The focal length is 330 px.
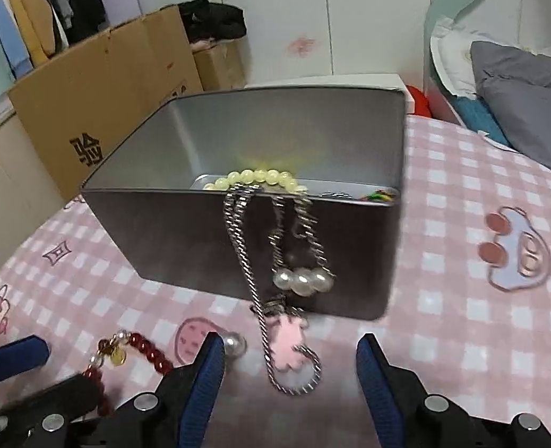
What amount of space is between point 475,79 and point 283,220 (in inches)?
42.61

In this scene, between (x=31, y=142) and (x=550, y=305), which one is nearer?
(x=550, y=305)

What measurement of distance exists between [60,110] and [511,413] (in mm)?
943

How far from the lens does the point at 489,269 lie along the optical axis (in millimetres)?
141

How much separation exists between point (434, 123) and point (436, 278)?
0.156 meters

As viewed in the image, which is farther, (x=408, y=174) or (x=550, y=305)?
(x=408, y=174)

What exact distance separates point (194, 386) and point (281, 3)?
4.325 feet

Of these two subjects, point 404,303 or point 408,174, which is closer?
point 404,303

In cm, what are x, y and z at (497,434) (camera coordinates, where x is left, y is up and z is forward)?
(-5.5, -5.1, 5.5)

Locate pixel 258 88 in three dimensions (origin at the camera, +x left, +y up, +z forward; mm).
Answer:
(10, 77, 175)

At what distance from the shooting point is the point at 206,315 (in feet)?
0.506

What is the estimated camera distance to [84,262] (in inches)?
7.90

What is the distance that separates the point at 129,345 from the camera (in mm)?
148

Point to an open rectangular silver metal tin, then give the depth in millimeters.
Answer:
(258, 209), 109 millimeters

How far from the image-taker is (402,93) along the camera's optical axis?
0.148m

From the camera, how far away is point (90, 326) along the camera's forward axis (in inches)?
6.31

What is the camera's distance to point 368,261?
111mm

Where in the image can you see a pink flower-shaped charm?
(289, 342)

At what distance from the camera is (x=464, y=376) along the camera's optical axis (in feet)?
0.354

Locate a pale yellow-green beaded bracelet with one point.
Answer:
[255, 177]
